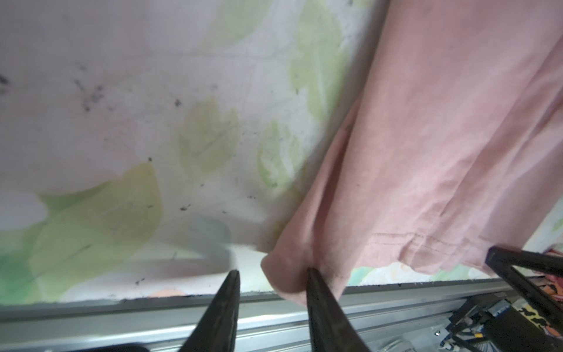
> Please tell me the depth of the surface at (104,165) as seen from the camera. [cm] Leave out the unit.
6.3
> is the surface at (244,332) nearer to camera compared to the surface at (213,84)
no
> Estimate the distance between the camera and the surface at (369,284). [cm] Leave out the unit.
16.0
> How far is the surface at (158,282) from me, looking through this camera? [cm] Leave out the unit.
9.1
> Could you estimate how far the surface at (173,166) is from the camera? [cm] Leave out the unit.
6.9
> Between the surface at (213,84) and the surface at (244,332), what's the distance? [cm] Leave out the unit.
15.0
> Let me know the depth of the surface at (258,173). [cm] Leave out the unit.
8.2
